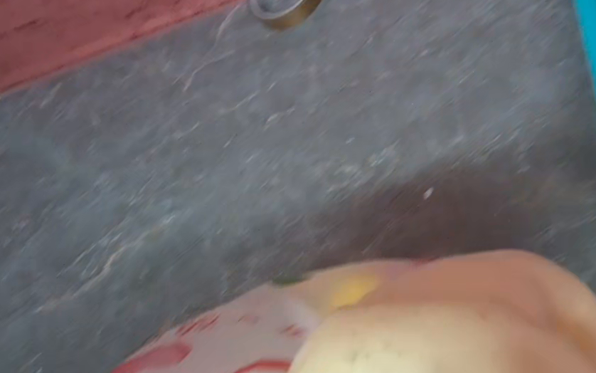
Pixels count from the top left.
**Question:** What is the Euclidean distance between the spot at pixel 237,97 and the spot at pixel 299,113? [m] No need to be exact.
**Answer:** 0.09 meters

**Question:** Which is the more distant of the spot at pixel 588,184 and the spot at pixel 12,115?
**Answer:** the spot at pixel 12,115

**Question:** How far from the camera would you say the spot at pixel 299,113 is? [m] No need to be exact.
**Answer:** 0.50 meters

